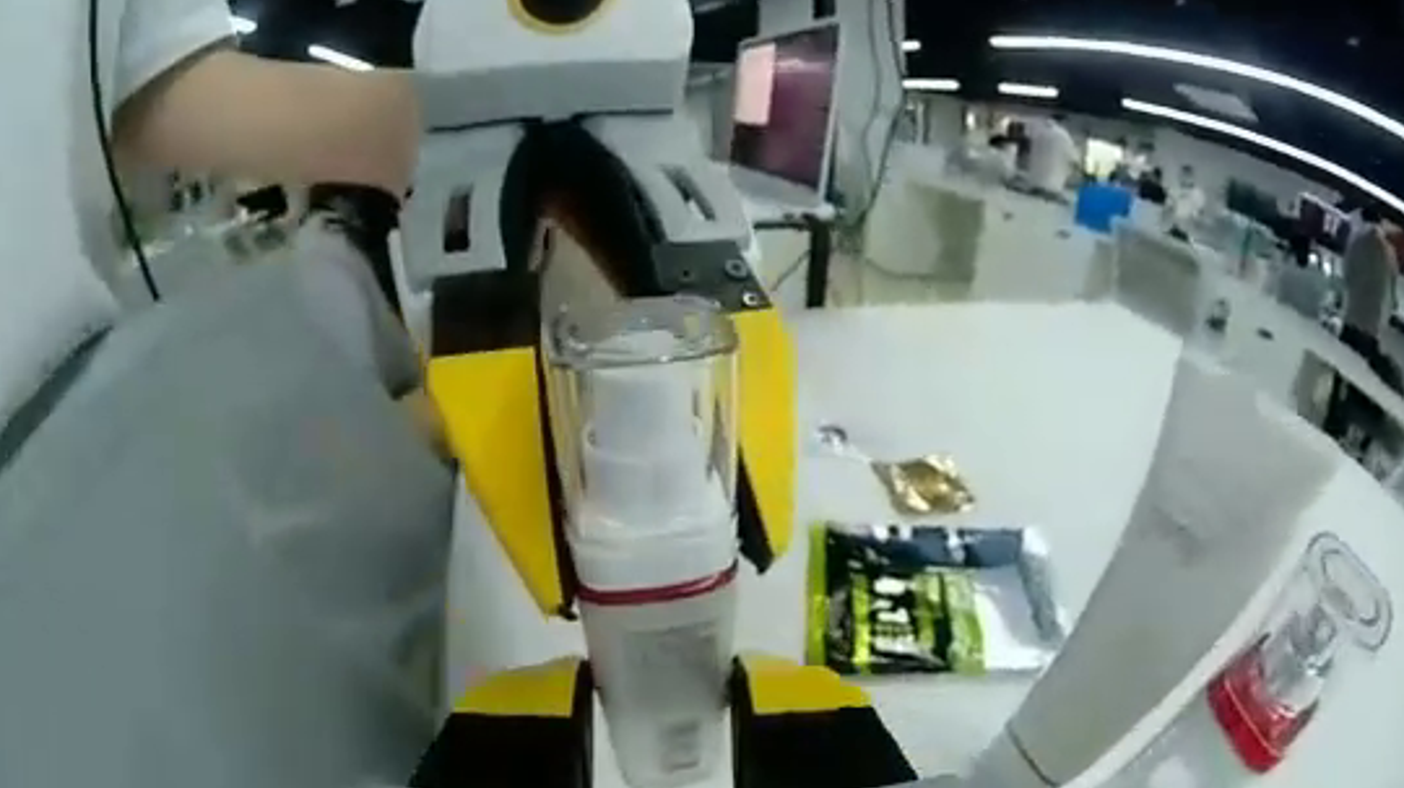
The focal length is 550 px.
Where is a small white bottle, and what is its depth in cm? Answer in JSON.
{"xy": [640, 375], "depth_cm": 7.4}
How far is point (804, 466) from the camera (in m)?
0.388
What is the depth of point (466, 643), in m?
0.252
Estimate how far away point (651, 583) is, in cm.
8.5
